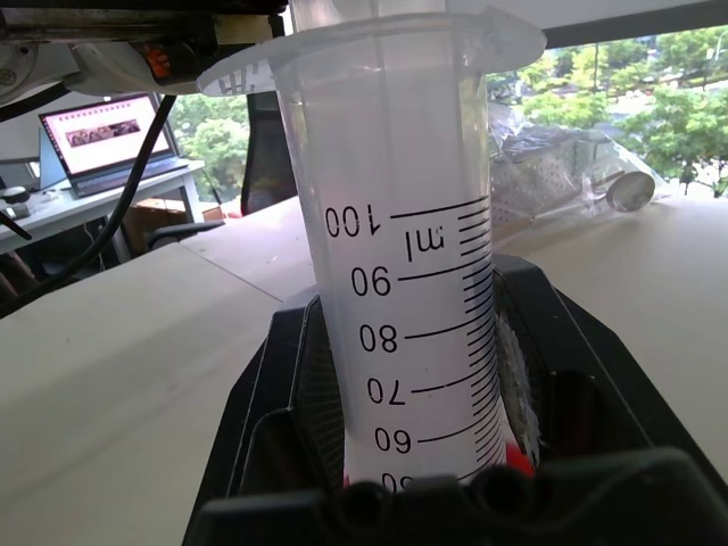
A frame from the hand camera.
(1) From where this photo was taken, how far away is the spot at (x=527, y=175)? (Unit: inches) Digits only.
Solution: 17.2
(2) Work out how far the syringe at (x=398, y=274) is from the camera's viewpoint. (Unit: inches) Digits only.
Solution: 2.9
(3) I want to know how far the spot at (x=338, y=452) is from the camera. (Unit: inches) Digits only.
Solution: 3.1
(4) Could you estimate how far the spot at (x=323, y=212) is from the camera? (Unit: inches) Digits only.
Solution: 3.0
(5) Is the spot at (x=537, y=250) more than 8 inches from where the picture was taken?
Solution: yes
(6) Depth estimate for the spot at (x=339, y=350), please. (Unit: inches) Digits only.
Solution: 3.3
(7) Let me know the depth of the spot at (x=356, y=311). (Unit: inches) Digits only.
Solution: 3.1
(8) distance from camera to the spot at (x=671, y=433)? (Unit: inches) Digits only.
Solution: 2.5
